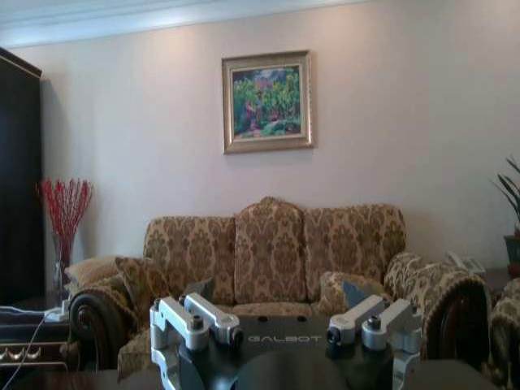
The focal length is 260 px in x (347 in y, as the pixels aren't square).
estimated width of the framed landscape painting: 78 centimeters
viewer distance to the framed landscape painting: 233 centimeters
